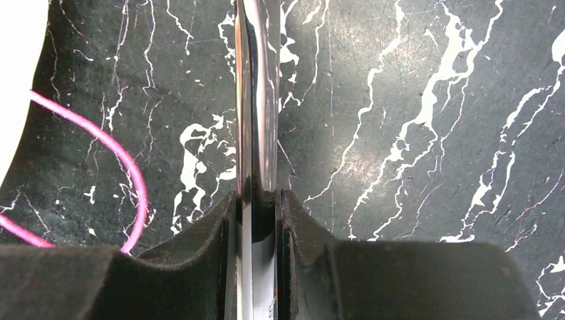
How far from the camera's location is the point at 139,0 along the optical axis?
0.181 meters

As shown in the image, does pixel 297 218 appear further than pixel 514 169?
No

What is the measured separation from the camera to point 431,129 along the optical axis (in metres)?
0.196

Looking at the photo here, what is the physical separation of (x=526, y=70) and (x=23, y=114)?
326 mm

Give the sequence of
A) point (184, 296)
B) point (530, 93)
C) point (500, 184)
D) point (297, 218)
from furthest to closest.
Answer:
point (500, 184) → point (530, 93) → point (297, 218) → point (184, 296)

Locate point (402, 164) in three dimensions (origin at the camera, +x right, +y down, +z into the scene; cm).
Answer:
(7.9, 0.3, 20.6)

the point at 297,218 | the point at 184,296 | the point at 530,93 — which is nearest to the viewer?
the point at 184,296

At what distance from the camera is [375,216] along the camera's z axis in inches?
8.69

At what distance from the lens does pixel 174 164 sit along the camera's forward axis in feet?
0.712

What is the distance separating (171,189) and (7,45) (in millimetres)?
138

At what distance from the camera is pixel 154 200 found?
228mm

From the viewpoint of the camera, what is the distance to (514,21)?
0.172m

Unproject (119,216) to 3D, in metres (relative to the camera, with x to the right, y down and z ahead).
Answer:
(-0.127, 0.044, 0.236)

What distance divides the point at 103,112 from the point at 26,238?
13.8 centimetres

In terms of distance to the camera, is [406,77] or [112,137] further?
[112,137]

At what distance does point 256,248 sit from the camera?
0.131 metres

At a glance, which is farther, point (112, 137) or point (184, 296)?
point (112, 137)

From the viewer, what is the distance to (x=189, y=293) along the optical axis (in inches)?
2.79

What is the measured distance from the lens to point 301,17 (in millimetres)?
179

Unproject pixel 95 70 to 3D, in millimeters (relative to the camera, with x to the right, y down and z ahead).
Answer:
(-122, -58, 197)

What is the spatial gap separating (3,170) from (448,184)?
32.5 cm

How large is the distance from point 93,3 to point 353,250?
21.7 cm

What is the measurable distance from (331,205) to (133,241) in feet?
0.517
